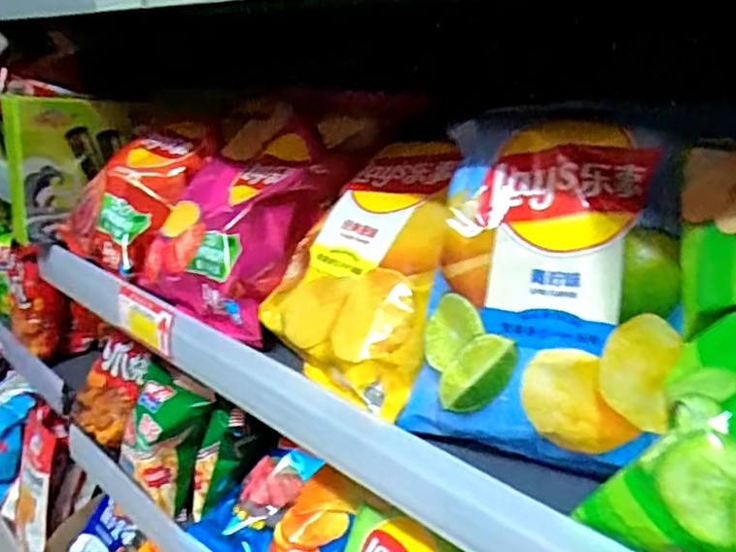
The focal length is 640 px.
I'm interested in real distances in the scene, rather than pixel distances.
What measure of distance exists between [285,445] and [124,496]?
189 mm

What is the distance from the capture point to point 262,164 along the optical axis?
52.4cm

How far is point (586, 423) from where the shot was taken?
28.9 cm

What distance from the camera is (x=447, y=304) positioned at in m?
0.329

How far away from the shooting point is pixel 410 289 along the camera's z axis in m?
0.366

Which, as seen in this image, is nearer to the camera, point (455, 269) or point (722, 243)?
point (722, 243)

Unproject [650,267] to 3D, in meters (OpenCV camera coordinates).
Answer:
(0.131, -0.004, 0.294)

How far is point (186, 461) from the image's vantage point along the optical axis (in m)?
0.605

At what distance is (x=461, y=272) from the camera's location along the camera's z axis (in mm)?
321

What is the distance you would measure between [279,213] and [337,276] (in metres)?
0.092

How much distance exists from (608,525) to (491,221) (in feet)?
0.477

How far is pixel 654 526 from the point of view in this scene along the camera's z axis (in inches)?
9.21

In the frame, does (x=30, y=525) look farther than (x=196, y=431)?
Yes

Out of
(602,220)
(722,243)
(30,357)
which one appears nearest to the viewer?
(722,243)

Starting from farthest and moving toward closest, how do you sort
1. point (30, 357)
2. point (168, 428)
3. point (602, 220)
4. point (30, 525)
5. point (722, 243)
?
point (30, 525) → point (30, 357) → point (168, 428) → point (602, 220) → point (722, 243)

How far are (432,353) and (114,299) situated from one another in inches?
12.66

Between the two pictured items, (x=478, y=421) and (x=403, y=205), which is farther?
(x=403, y=205)

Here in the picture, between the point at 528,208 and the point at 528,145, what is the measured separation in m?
0.032

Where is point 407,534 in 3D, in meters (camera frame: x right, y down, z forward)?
(0.026, 0.168, 0.415)

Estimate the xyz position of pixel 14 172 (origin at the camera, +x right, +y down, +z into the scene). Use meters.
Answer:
(-0.344, -0.101, 0.624)

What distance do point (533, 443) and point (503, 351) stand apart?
47 mm

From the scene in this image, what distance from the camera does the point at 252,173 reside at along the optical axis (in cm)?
52.3

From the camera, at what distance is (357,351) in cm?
35.9
